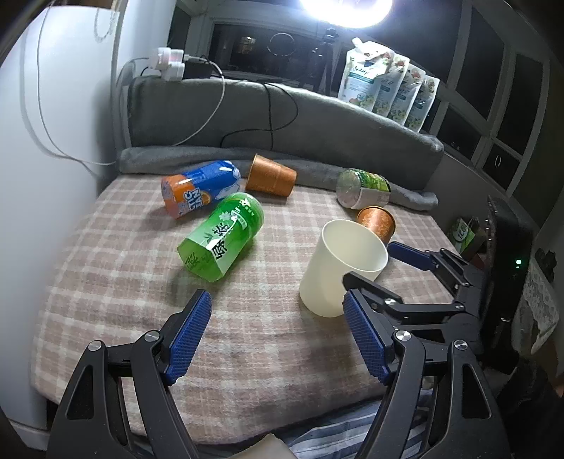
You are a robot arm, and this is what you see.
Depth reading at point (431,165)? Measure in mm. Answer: 492 millimeters
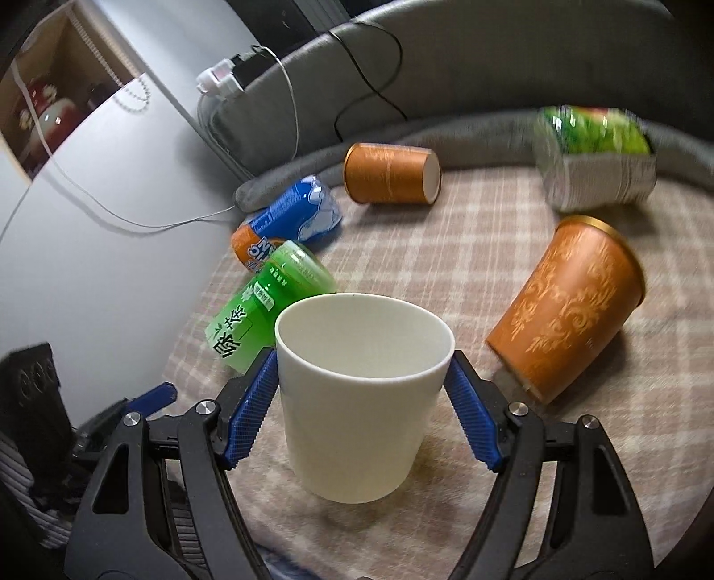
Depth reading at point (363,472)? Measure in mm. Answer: 92 millimeters
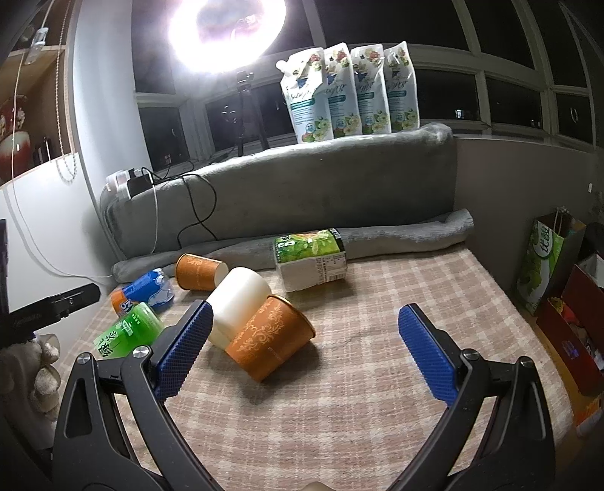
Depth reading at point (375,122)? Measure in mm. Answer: 439 millimeters
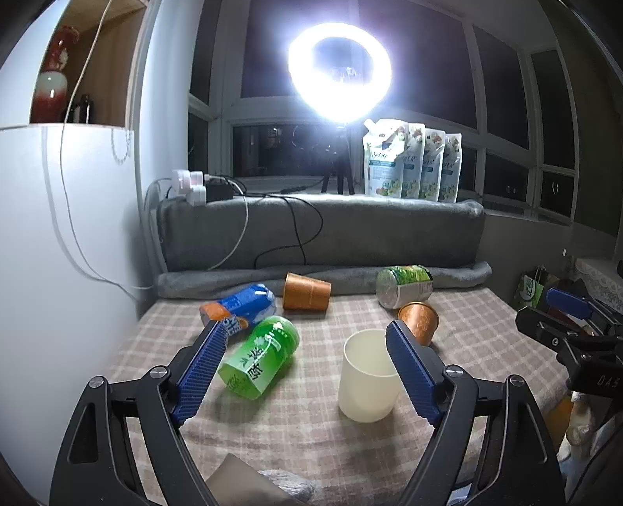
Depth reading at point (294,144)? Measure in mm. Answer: 1172 millimeters
